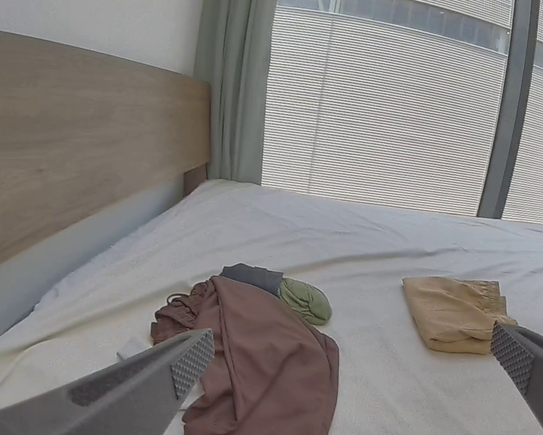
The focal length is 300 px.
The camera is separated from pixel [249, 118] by 140.1cm.
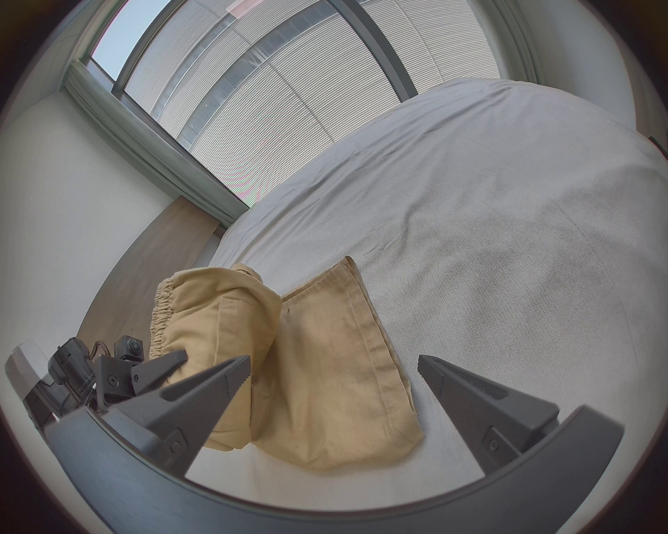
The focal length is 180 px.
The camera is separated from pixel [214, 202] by 115.5cm.
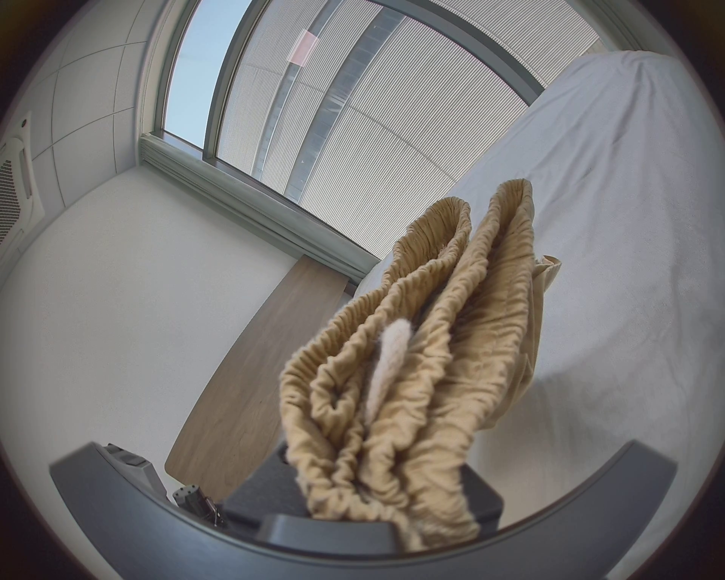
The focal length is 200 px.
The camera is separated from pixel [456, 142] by 82.3cm.
